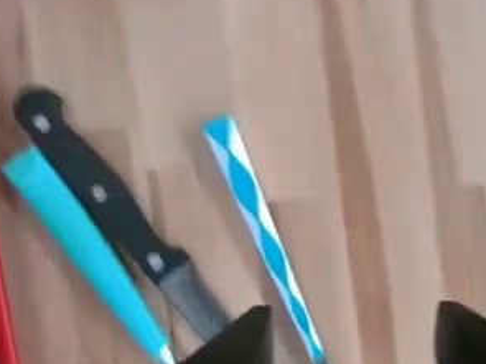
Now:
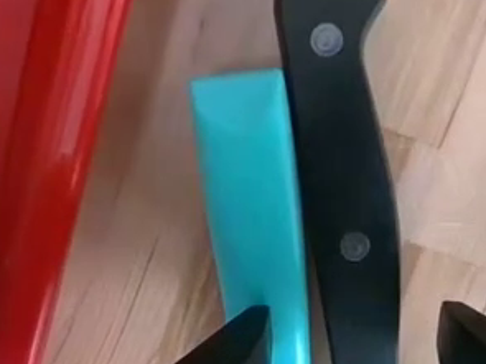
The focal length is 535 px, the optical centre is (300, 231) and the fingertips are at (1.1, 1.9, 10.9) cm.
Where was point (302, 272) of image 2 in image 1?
[91, 223]
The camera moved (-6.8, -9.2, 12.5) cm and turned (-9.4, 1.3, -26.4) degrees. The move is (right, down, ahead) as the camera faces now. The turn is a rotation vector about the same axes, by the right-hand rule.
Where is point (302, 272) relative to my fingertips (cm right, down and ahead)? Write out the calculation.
In image 1: (91, 223)
Lens distortion: small
Corrected for the turn = (91, 223) rotated by (9.4, -1.3, 26.4) degrees = (117, 37)
Parallax in y = 37 - 272 = -235 px
Pixels from centre = 37 - 231 = -194 px
Depth = (focal length * move down - pixels from centre * move ahead) / parallax = (535 * (-9.2) - (-194) * 12.5) / (-235) = (-4922 - (-2425)) / (-235) = -2497 / (-235) = 10.6 cm
Right of the camera = (x - centre x) * depth / focal length = (302 - 300) * 10.6 / 535 = 0.0 cm
Down from the camera = (y - centre y) * depth / focal length = (272 - 231) * 10.6 / 535 = 0.8 cm
From the fingertips = (right, down, depth) - fingertips = (0.0, 0.8, 10.6) - (1.1, 1.9, 10.9) = (-1.1, -1.1, -0.3) cm
If I closed now, would that point be between the fingertips? maybe
